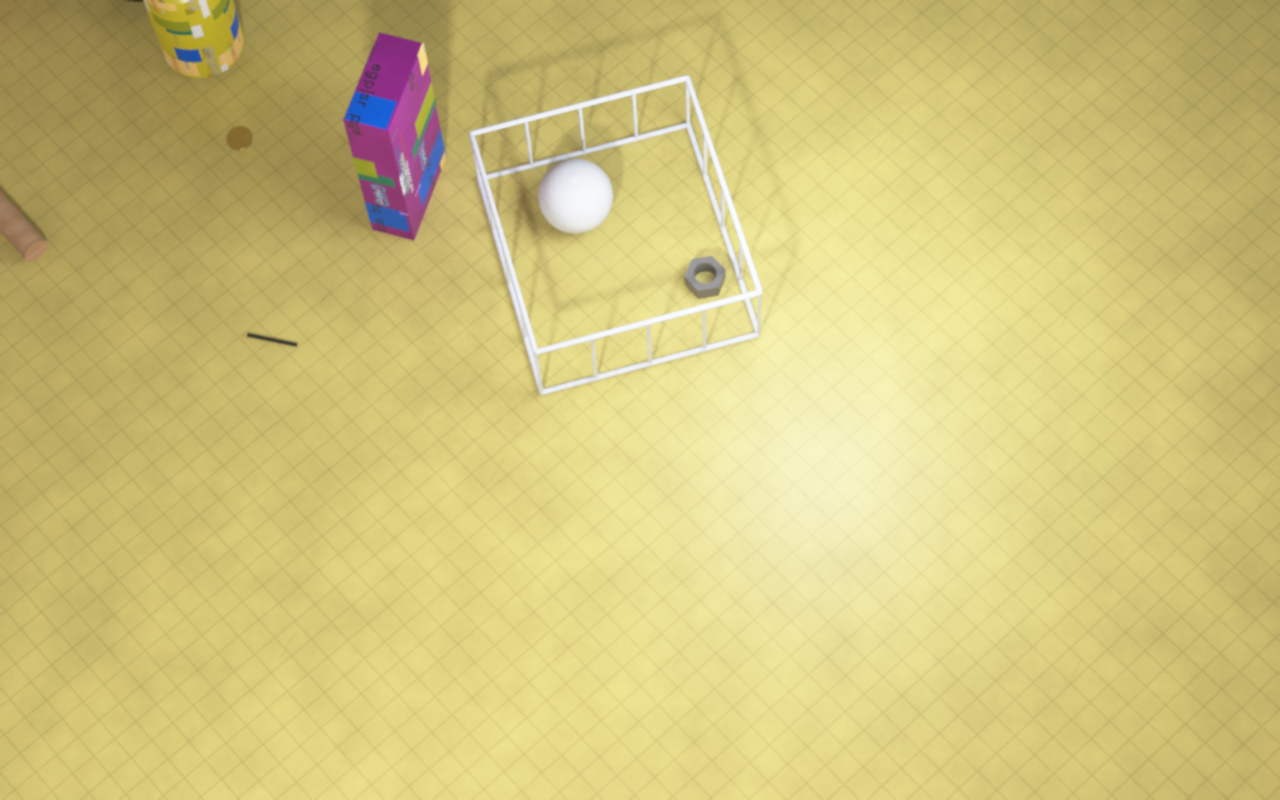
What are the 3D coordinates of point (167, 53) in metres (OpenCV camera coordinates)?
(-0.435, -0.319, 2.354)

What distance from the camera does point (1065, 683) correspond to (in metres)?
2.115

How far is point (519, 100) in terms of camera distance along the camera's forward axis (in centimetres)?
236.1

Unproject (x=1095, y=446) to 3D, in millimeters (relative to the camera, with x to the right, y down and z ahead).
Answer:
(392, 40, 2201)

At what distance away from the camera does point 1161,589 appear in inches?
84.49

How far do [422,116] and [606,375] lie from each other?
0.276 metres

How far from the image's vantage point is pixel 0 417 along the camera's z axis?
2243mm

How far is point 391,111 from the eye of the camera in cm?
213.3

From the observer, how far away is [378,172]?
220.0 cm

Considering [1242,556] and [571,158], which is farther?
[571,158]

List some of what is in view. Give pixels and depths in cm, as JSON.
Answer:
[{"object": "box", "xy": [395, 135], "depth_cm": 214.9}, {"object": "nut", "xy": [705, 267], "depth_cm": 227.4}]

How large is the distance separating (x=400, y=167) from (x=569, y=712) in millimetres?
487

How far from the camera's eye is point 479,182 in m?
2.320

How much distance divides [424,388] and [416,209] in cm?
16.5

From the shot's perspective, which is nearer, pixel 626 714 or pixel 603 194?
pixel 626 714

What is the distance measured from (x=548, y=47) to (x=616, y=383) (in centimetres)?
35.2

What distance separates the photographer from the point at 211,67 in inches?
92.94

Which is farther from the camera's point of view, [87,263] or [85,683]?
[87,263]
